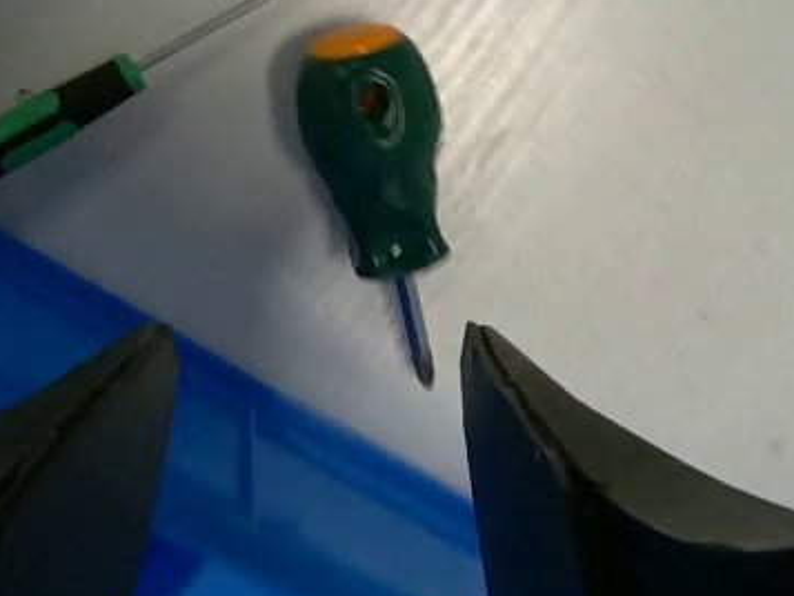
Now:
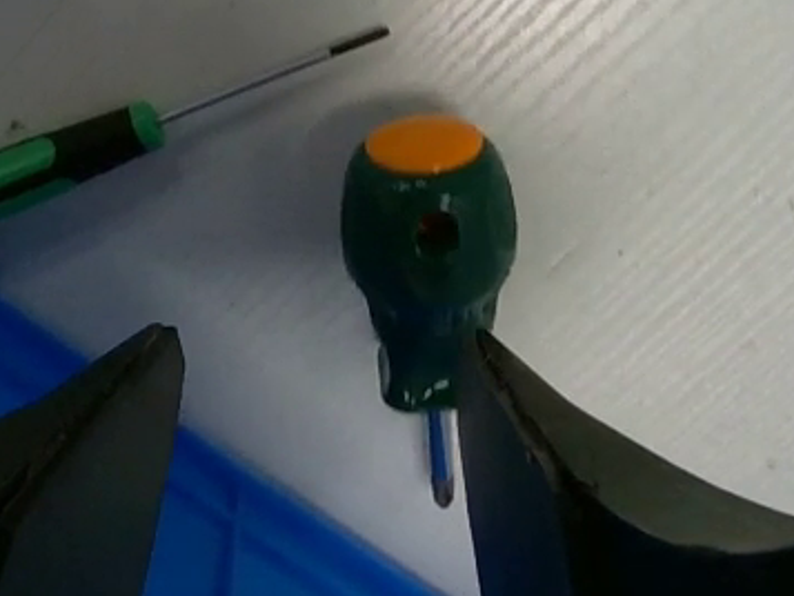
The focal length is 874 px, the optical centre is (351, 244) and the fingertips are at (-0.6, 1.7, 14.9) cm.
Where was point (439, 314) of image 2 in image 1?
[386, 178]
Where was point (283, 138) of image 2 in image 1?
[245, 71]
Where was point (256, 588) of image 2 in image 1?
[280, 471]
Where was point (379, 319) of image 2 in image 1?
[340, 198]
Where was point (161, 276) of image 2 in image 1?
[157, 204]
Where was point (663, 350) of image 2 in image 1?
[592, 221]
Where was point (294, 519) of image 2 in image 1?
[308, 426]
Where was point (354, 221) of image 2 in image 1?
[307, 111]
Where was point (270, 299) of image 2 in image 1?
[251, 214]
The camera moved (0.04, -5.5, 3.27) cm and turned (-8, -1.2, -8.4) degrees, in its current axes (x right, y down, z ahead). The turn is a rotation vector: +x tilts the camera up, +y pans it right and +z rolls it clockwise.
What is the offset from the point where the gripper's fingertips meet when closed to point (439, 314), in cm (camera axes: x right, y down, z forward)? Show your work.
Match in image 1: (386, 178)
Lens distortion: small
Without the rotation = (386, 178) rotated by (8, 1.2, 8.4) degrees = (424, 61)
Parallax in y = 61 - 314 = -253 px
Pixels from centre = 61 - 244 = -183 px
Depth = (focal length · move down - pixels from centre · move ahead) / parallax = (874 · (-5.5) - (-183) · 3.27) / (-253) = (-4807 - (-598.41)) / (-253) = -4208.59 / (-253) = 16.6 cm
Right of the camera = (x - centre x) · depth / focal length = (439 - 351) · 16.6 / 874 = 1.7 cm
Down from the camera = (y - centre y) · depth / focal length = (314 - 244) · 16.6 / 874 = 1.3 cm
From the fingertips = (right, down, depth) - fingertips = (1.7, 1.3, 16.6) - (-0.6, 1.7, 14.9) = (2.3, -0.4, 1.7) cm
Between the fingers? maybe
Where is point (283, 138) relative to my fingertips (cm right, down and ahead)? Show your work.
Match in image 1: (245, 71)
Lens distortion: small
Without the rotation = (245, 71) rotated by (8, 1.2, 8.4) degrees = (296, -72)
Parallax in y = -72 - 138 = -210 px
Pixels from centre = -72 - 244 = -316 px
Depth = (focal length · move down - pixels from centre · move ahead) / parallax = (874 · (-5.5) - (-316) · 3.27) / (-210) = (-4807 - (-1033.32)) / (-210) = -3773.68 / (-210) = 18.0 cm
Right of the camera = (x - centre x) · depth / focal length = (283 - 351) · 18.0 / 874 = -1.4 cm
Down from the camera = (y - centre y) · depth / focal length = (138 - 244) · 18.0 / 874 = -2.2 cm
From the fingertips = (right, down, depth) - fingertips = (-1.4, -2.2, 18.0) - (-0.6, 1.7, 14.9) = (-0.8, -3.9, 3.1) cm
Between the fingers? no
